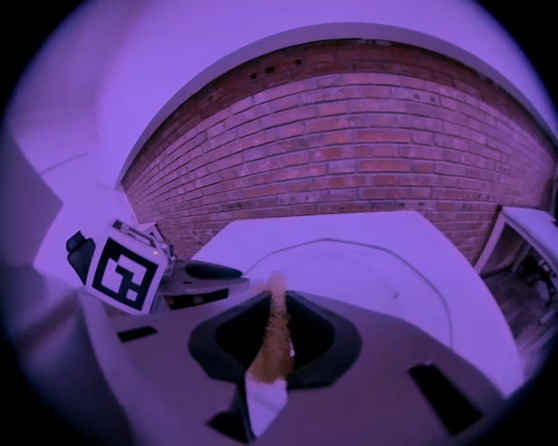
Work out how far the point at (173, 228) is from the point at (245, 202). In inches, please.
Estimated: 37.0 in.

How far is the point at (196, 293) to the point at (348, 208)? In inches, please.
It comes to 23.8 in.

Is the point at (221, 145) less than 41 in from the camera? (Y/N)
Y

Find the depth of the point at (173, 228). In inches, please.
About 42.1 in.

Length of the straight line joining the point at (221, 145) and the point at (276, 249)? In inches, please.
roughly 22.4 in

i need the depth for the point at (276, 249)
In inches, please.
The point at (276, 249) sits about 14.9 in away.

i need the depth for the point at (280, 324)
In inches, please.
3.7 in from the camera.

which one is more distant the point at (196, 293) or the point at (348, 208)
The point at (348, 208), by depth.

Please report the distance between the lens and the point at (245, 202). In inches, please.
27.2 in or so.

